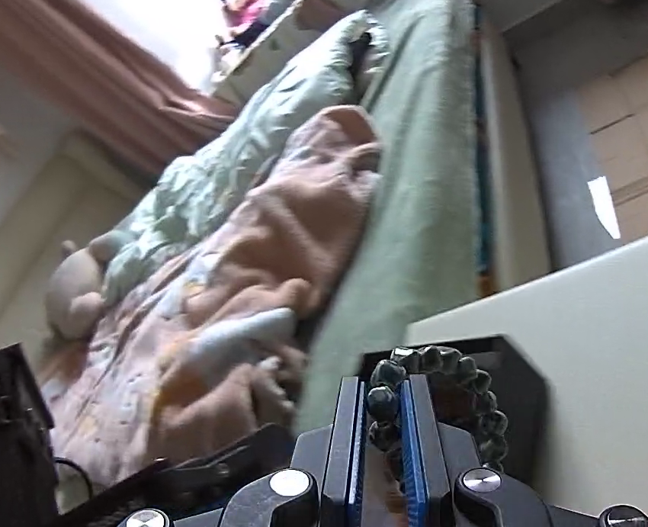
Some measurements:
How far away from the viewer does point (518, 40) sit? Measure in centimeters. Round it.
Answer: about 144 centimeters
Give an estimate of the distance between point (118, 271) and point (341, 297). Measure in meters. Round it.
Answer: about 1.04 meters
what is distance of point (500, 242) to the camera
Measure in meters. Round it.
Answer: about 0.61 meters
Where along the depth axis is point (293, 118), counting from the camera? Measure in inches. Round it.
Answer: about 33 inches
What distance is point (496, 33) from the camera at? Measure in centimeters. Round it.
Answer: about 132 centimeters
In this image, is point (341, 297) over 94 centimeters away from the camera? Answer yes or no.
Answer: no
